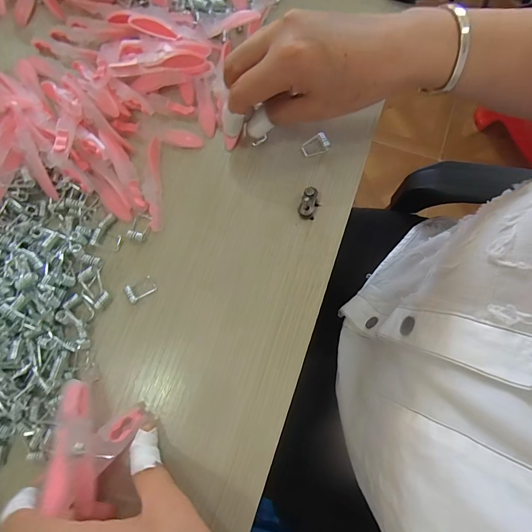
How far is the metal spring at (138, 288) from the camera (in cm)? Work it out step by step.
Endpoints: (126, 297), (155, 282)
Real span ≈ 2.5 cm
Span in the image = √((155 − 126)² + (297 − 282)²) = 33 px
Focal length ≈ 330 px
Depth = focal length × real span ÷ span in the image = 330 × 2.5 ÷ 33 = 25.0 cm
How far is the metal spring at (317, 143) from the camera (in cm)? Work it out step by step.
Endpoints: (302, 154), (328, 138)
Real span ≈ 2.5 cm
Span in the image = √((328 − 302)² + (154 − 138)²) = 31 px
Depth = focal length × real span ÷ span in the image = 330 × 2.5 ÷ 31 = 26.6 cm
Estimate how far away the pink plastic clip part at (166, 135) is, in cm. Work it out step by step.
Endpoints: (140, 129), (203, 143)
Real span ≈ 5.6 cm
Span in the image = √((203 − 140)² + (143 − 129)²) = 65 px
Depth = focal length × real span ÷ span in the image = 330 × 5.6 ÷ 65 = 28.4 cm
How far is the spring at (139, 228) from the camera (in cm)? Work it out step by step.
Endpoints: (148, 215), (132, 241)
Real span ≈ 2.4 cm
Span in the image = √((148 − 132)² + (241 − 215)²) = 31 px
Depth = focal length × real span ÷ span in the image = 330 × 2.4 ÷ 31 = 25.5 cm
